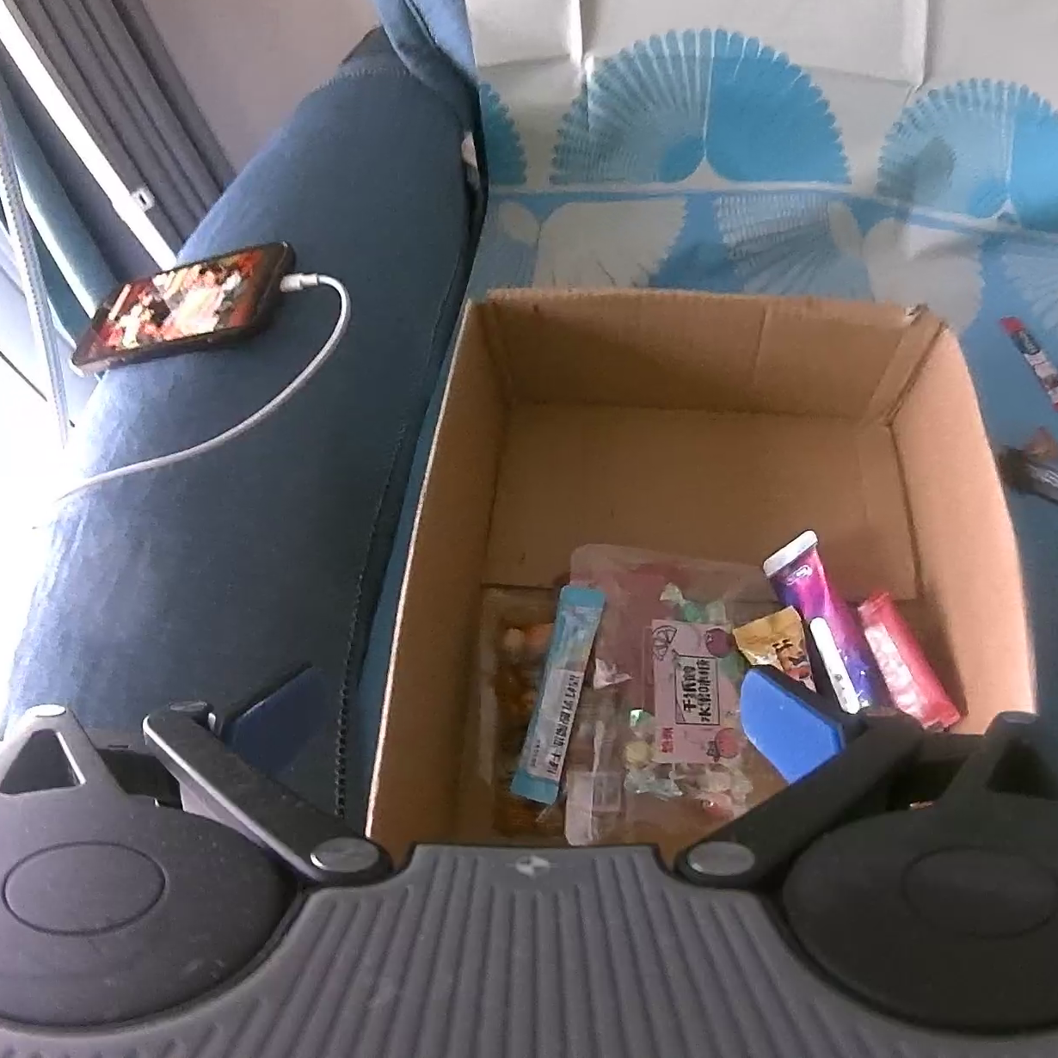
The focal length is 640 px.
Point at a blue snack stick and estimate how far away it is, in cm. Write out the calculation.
Location: (581, 605)
Edge pixels: (531, 799), (587, 588)
Size in the image = sqrt((587 - 531)^2 + (799 - 588)^2) = 218 px
Actual size ≈ 11.0 cm
Distance = focal length * actual size / size in the image = 640 * 11.0 / 218 = 32.3 cm
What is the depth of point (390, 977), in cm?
4.0
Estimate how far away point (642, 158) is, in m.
0.518
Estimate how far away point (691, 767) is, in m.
0.292
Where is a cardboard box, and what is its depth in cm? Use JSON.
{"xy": [676, 422], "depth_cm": 41.4}
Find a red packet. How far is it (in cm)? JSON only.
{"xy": [906, 671], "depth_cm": 28.6}
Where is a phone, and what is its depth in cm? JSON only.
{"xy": [222, 298], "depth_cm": 32.8}
